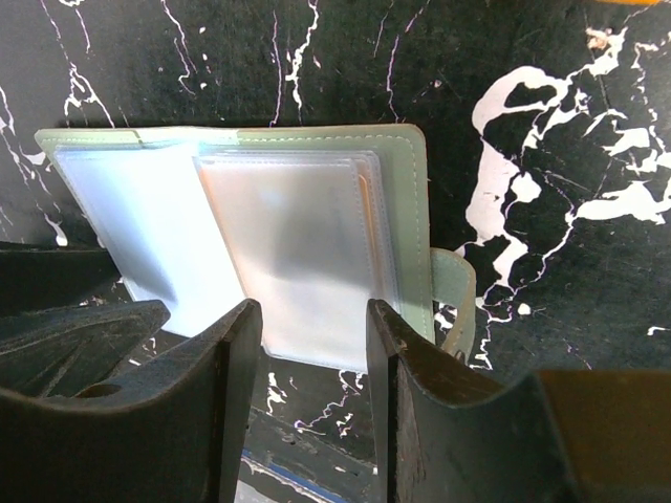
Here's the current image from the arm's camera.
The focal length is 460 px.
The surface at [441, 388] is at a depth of 7.3 cm.
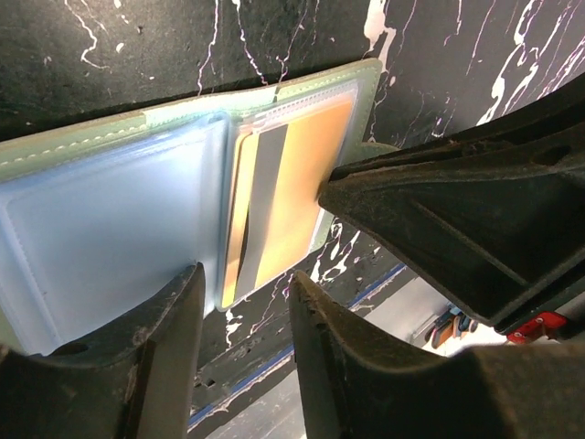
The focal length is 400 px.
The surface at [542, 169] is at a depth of 12.1 cm.
